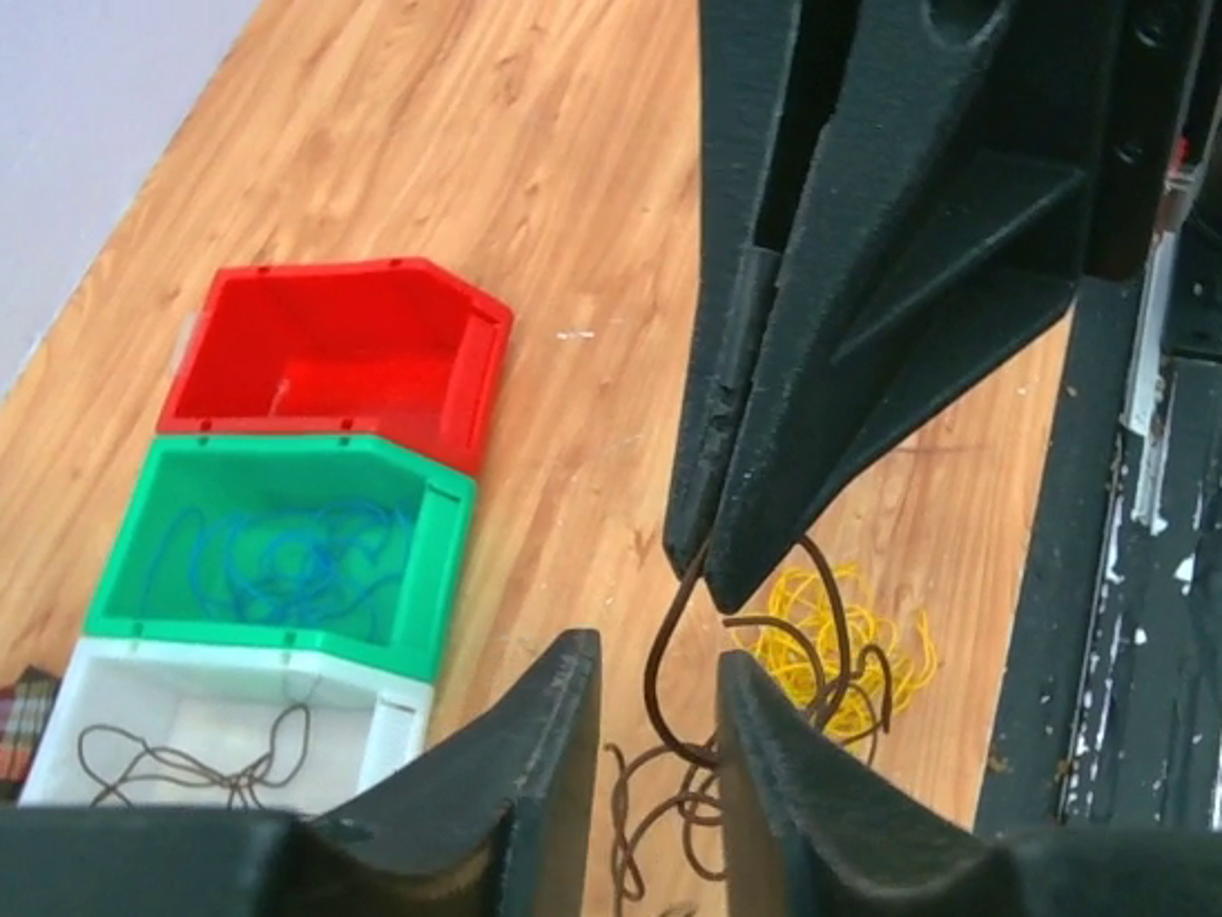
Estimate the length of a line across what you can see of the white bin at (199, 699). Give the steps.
True size ≈ 18.6 cm
Edge pixels: (50, 721), (424, 732)
Size in the image = sqrt((424 - 50)^2 + (732 - 721)^2) = 374 px
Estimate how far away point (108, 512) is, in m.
0.631
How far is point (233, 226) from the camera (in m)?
0.721
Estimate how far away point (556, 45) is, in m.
0.737
